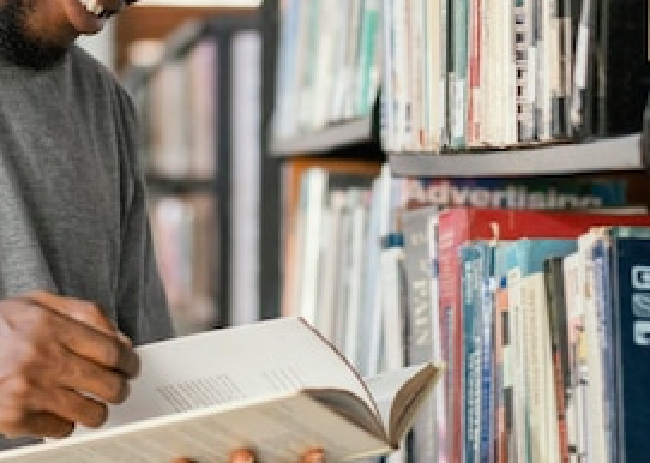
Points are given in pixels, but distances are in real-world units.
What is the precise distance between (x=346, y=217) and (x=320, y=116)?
156 mm

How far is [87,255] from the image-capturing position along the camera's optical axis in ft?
5.21

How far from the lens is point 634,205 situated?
1.72 m

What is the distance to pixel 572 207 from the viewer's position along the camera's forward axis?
1.74 m

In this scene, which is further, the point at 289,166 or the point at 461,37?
the point at 289,166

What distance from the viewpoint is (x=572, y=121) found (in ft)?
4.19

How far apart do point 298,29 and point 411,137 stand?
77 cm

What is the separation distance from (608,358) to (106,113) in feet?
2.00

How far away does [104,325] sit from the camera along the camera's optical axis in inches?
48.6

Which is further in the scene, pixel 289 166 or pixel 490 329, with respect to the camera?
pixel 289 166

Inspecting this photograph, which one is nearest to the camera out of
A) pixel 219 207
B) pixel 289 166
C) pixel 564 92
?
pixel 564 92

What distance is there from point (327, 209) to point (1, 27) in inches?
39.1

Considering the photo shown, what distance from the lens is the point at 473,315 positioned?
1596 millimetres

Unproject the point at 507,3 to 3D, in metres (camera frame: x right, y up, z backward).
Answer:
(0.14, 0.18, -1.46)

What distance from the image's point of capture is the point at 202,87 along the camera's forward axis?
498cm

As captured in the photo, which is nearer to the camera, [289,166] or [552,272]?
[552,272]

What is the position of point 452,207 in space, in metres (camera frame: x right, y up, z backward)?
(0.12, 0.02, -1.81)

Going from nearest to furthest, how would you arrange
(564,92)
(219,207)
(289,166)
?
1. (564,92)
2. (289,166)
3. (219,207)

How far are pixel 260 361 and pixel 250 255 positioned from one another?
268 centimetres

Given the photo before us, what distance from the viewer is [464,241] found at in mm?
1649

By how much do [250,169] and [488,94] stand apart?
2.71 meters

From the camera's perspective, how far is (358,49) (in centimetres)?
215

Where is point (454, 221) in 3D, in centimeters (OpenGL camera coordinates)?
(12, 1, -168)
